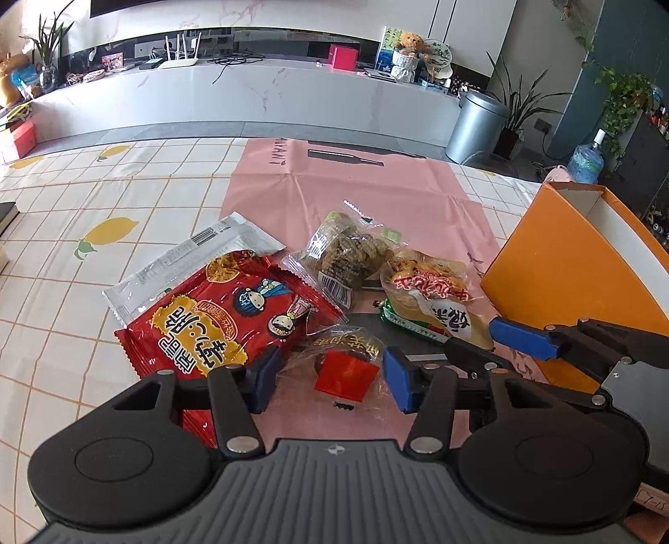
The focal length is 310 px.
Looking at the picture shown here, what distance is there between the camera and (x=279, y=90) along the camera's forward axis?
1292mm

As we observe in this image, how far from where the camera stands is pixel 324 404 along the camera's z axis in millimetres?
173

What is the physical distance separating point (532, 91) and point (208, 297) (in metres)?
2.20

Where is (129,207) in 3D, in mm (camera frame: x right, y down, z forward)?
(-205, -72, 255)

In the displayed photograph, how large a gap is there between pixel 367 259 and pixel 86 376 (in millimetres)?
208

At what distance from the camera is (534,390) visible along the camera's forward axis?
76mm

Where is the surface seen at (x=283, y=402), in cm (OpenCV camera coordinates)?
(-3.0, 7.1, 16.9)

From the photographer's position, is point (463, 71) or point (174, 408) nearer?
point (174, 408)

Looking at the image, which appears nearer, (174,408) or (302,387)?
(174,408)

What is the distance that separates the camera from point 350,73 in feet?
4.32

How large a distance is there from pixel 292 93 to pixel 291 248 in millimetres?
1396

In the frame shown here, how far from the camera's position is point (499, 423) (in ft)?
0.20

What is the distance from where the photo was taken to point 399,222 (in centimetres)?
30.4

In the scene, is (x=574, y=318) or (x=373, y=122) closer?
(x=574, y=318)

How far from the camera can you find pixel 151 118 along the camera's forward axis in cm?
124.6

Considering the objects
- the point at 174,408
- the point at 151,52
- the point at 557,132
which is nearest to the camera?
the point at 174,408

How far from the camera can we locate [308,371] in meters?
0.18

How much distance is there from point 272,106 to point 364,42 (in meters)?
0.66

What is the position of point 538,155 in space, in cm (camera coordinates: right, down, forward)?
(160.0, -97.7, 192.7)

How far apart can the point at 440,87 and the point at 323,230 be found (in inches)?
67.54

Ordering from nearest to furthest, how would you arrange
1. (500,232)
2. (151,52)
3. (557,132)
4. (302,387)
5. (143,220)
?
(302,387), (143,220), (500,232), (151,52), (557,132)

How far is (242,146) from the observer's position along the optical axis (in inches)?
14.34

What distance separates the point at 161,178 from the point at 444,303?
0.31 meters
